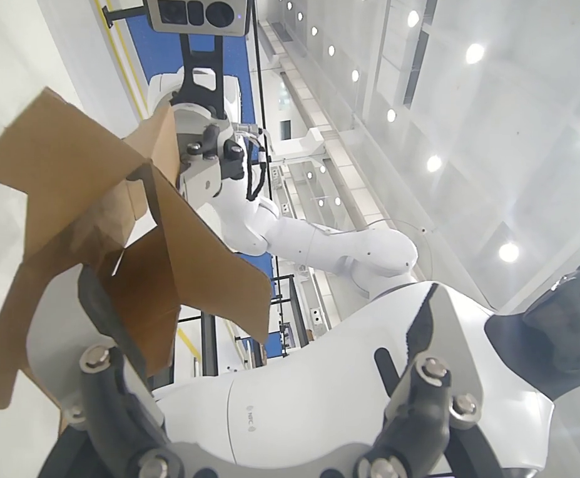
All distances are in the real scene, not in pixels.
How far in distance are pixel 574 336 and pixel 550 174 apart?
4.047 m

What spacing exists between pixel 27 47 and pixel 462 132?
16.081 ft

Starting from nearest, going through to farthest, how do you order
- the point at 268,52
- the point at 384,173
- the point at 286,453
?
the point at 286,453, the point at 384,173, the point at 268,52

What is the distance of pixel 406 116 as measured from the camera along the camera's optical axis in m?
5.052

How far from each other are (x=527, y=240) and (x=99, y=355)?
4.697 m

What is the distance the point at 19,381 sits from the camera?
0.251m

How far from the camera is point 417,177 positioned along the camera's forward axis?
514.8cm

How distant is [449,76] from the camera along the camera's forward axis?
167.56 inches

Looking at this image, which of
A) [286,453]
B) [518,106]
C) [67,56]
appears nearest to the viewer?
[286,453]

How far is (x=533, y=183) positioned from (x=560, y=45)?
1.407 metres

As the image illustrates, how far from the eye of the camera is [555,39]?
3.105 metres

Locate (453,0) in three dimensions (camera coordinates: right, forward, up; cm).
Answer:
(206.2, 397.3, 299.5)

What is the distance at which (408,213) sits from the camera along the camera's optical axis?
5.290 meters

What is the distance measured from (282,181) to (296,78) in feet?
7.988

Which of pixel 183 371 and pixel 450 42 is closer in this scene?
pixel 183 371

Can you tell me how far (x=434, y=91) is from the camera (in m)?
4.532

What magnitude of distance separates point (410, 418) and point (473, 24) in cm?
509.7

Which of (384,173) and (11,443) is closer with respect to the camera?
(11,443)

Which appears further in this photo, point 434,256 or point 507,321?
point 434,256

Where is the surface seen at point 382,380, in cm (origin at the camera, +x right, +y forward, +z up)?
(12.3, 38.2, -18.5)

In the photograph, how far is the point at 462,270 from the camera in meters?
4.346

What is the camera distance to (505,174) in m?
3.874

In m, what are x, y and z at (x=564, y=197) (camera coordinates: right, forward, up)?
(2.996, 3.328, 0.463)
